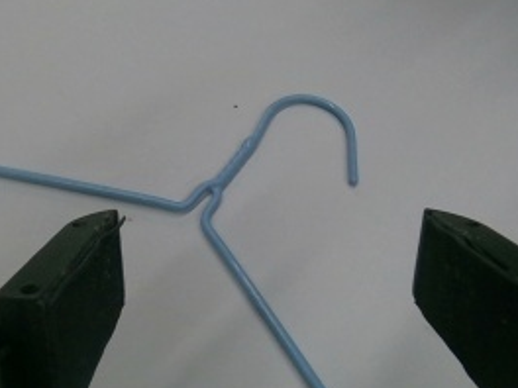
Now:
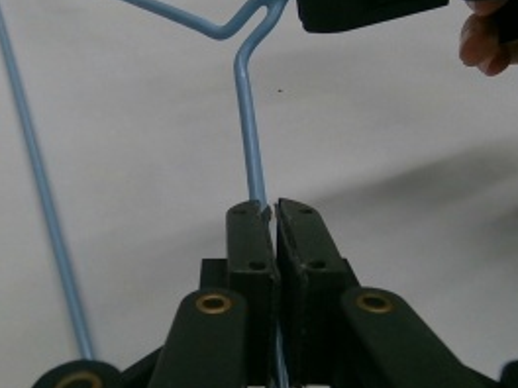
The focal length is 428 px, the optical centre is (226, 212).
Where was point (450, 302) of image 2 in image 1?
hidden
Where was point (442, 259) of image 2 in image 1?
hidden
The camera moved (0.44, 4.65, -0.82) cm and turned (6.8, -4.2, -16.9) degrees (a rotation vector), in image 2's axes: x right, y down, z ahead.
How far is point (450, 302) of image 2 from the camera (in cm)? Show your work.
Match in image 1: hidden, so can't triangulate
Depth: about 18.2 cm
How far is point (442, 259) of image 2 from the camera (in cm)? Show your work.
Match in image 1: hidden, so can't triangulate
Depth: about 19.4 cm
